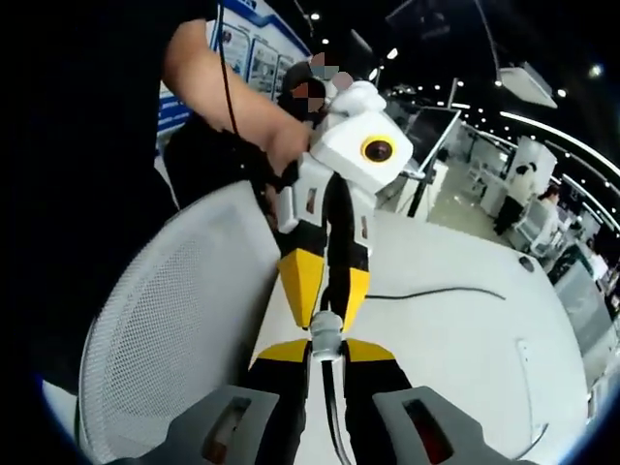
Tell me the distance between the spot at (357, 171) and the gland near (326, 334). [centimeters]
approx. 12.3 cm
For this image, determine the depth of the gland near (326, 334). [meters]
approx. 0.109 m
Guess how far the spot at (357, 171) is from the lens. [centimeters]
approx. 15.8 cm
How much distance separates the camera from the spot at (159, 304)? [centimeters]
approx. 16.9 cm
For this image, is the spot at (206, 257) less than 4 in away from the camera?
nope
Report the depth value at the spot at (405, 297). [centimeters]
approx. 36.1 cm
